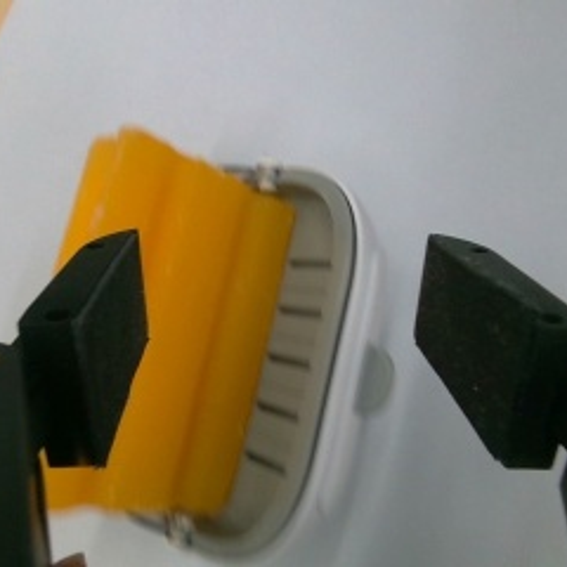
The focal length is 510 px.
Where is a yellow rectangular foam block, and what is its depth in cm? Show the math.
Pixel: (216, 227)
Edge pixels: (121, 509), (193, 159)
Size in pixels = √((193 − 121)² + (509 − 159)²) = 357 px
True size ≈ 11.7 cm
Depth = focal length × true size / size in pixels = 510 × 11.7 / 357 = 16.7 cm
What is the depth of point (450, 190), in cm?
21.7
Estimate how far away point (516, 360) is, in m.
0.08
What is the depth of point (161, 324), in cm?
17.1
